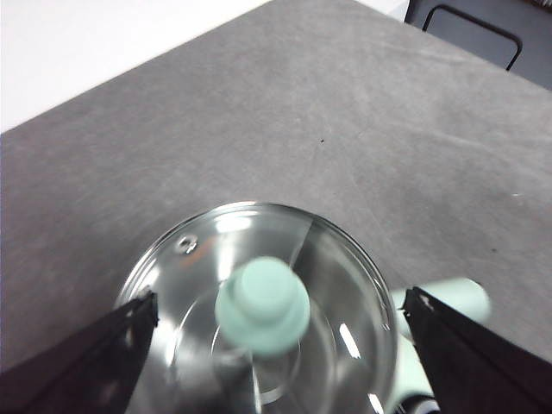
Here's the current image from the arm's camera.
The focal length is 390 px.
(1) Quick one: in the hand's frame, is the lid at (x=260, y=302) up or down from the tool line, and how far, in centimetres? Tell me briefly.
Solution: The gripper should go 3.8 cm down.
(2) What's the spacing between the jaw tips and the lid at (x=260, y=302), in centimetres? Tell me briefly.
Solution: Estimated at 6.8 cm.
